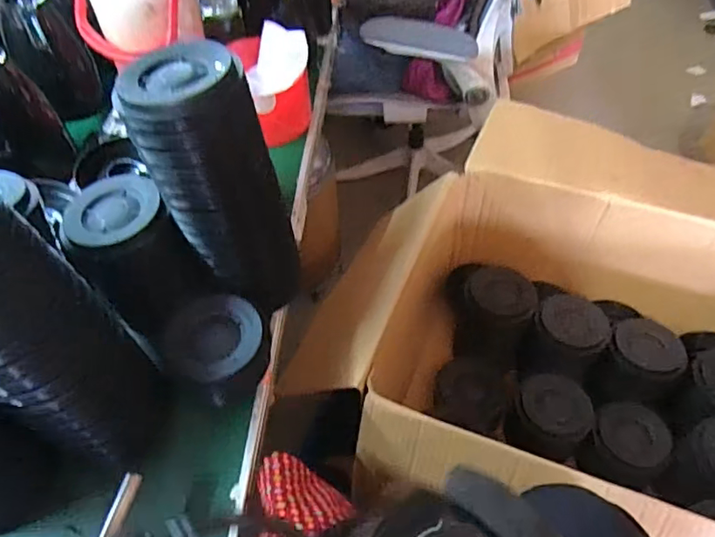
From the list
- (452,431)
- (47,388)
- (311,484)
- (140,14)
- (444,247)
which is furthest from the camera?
(444,247)

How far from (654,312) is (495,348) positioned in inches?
12.97

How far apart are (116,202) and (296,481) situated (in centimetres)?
37.8

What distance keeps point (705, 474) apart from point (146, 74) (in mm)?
929

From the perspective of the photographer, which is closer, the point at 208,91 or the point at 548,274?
the point at 208,91

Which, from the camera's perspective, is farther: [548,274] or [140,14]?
[548,274]

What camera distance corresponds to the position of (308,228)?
1.500 meters

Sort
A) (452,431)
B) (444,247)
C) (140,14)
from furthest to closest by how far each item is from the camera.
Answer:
(444,247)
(140,14)
(452,431)

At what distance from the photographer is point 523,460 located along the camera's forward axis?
61.8 centimetres

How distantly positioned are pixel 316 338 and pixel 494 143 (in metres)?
0.462

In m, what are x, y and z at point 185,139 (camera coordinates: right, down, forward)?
(-0.166, -0.125, 0.519)

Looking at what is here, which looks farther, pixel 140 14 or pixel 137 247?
pixel 140 14

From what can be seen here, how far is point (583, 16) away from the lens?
2.066 m

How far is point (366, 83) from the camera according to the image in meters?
1.431

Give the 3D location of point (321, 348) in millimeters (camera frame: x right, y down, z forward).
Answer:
(-61, 136, 917)

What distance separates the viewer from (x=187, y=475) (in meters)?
0.580

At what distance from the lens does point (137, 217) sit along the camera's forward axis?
0.607m

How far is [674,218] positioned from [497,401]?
1.398ft

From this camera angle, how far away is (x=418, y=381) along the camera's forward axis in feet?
3.655

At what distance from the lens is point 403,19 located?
1276mm

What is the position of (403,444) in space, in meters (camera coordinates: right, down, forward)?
(0.057, 0.219, 0.672)

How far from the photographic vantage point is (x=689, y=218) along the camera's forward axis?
86.9 cm

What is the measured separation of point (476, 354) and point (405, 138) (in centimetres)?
104.6
